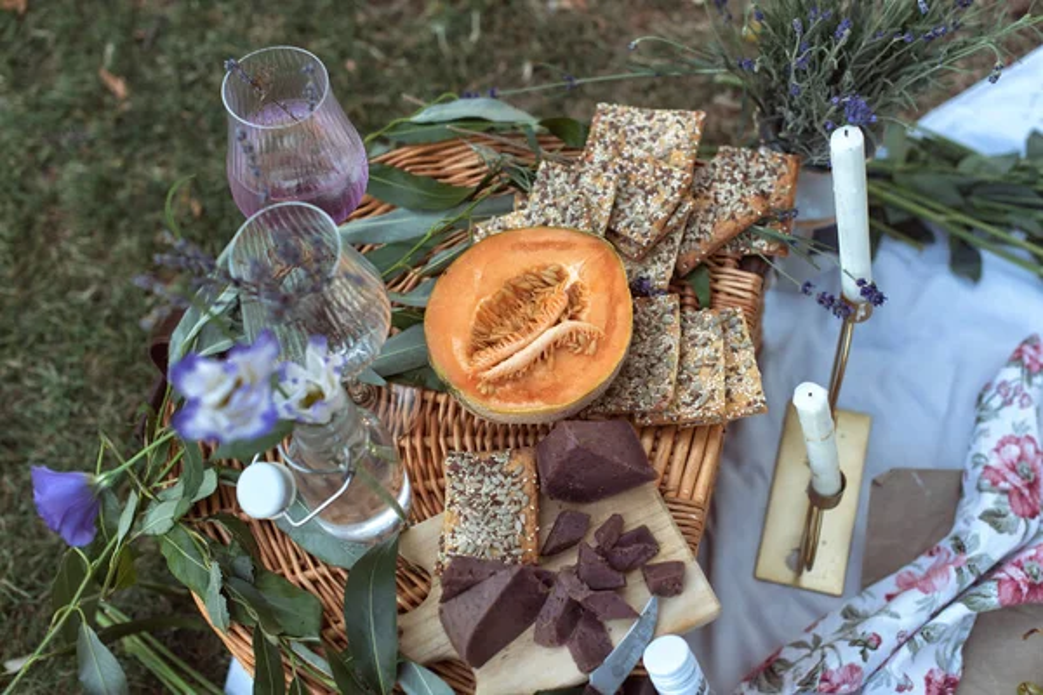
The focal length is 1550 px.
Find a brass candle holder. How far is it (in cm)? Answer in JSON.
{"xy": [803, 509], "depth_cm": 117.7}
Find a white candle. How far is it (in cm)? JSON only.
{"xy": [850, 209], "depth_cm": 94.8}
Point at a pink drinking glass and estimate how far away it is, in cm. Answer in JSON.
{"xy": [289, 134], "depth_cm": 100.5}
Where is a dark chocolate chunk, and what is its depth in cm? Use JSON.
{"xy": [591, 461], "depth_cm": 97.4}
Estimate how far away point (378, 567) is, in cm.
95.4
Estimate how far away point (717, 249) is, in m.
1.089
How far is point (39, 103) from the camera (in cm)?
157.0
